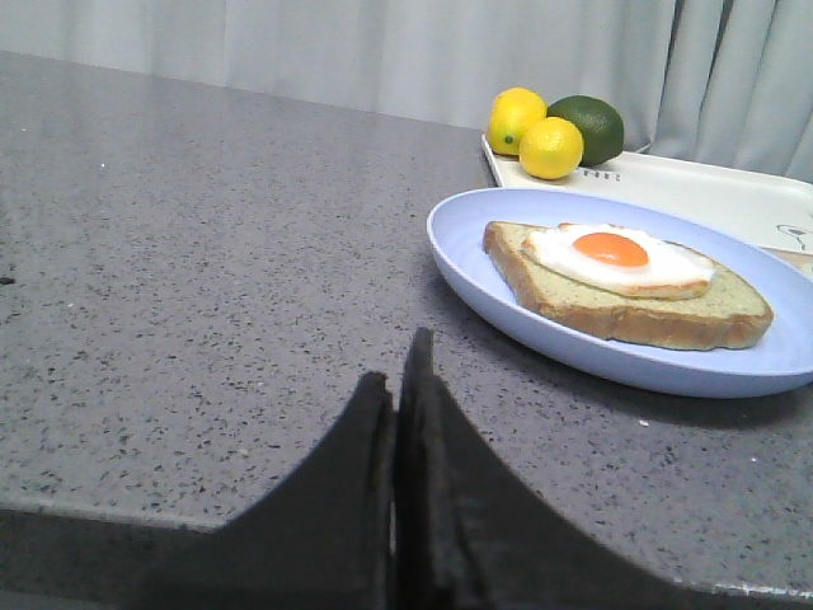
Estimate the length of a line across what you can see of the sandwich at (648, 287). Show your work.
True span ≈ 15.2 cm
Edge pixels: (492, 262), (770, 307)
Span in the image = √((770 - 492)² + (307 - 262)²) = 282 px
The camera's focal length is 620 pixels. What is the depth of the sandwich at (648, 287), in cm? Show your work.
Distance from the camera = focal length × true span / span in the image = 620 × 15.2 / 282 = 33.4 cm
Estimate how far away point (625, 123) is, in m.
0.78
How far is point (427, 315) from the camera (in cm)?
31.9
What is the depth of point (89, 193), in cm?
39.7
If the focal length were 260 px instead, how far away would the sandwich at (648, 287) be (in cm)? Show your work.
Distance from the camera = focal length × true span / span in the image = 260 × 15.2 / 282 = 14.0 cm
